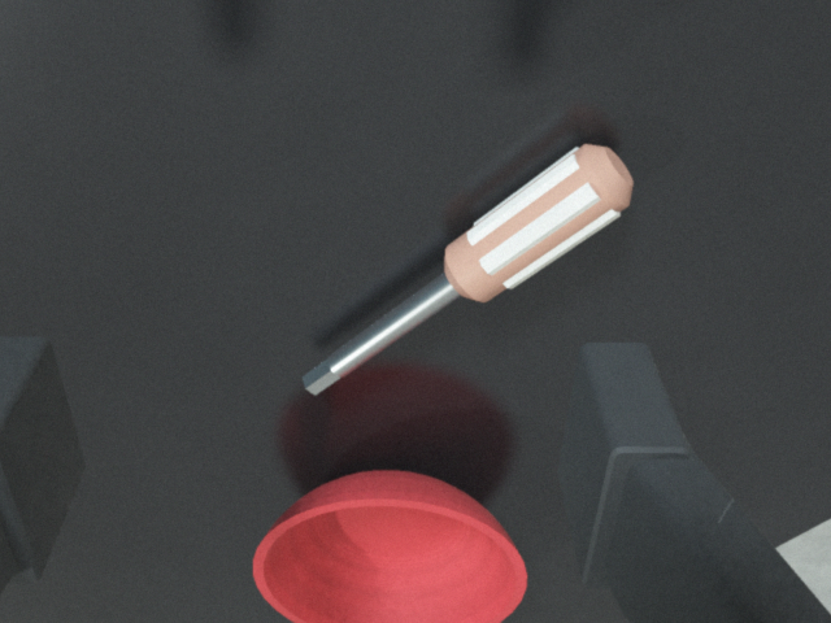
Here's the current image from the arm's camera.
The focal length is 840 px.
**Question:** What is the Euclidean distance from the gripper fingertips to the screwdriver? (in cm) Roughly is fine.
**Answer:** 6 centimeters

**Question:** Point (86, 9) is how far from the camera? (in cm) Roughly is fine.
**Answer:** 16 centimeters

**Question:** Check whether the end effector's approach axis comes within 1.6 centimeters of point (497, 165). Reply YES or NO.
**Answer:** NO

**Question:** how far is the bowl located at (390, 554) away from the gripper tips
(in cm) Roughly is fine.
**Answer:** 16 centimeters

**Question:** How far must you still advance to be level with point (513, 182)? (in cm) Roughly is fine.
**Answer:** 7 centimeters

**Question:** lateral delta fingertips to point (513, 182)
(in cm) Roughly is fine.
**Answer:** Right by 4 centimeters

